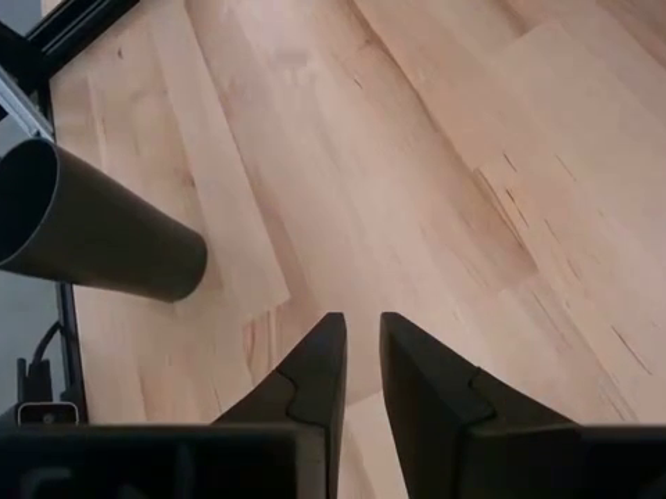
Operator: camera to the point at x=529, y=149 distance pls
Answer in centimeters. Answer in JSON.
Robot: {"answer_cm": 26.7}
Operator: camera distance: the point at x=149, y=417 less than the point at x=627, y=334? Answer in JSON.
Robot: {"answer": false}
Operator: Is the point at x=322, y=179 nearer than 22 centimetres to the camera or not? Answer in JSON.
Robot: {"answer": false}
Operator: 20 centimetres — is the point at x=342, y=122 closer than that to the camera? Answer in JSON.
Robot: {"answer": false}
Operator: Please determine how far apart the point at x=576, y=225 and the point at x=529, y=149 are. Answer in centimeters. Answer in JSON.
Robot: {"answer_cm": 5.4}
